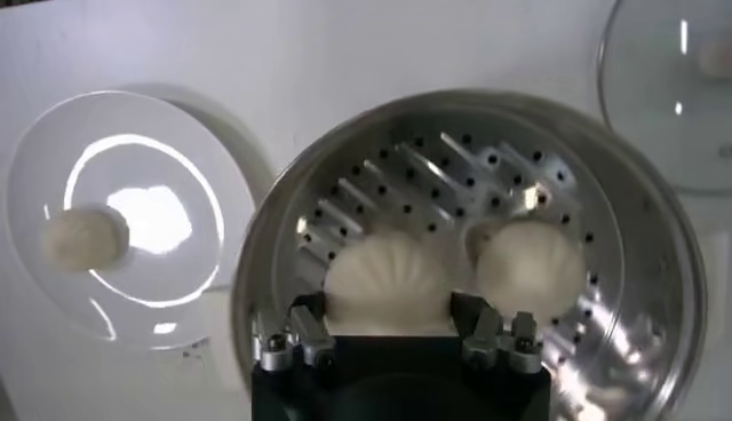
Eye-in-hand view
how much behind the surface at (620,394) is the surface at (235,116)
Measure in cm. 16.2 centimetres more distance.
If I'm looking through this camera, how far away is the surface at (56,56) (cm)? It's about 42.8 centimetres away.
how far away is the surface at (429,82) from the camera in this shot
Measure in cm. About 41.0 centimetres.
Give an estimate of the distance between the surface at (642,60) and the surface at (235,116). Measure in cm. roughly 44.5 centimetres
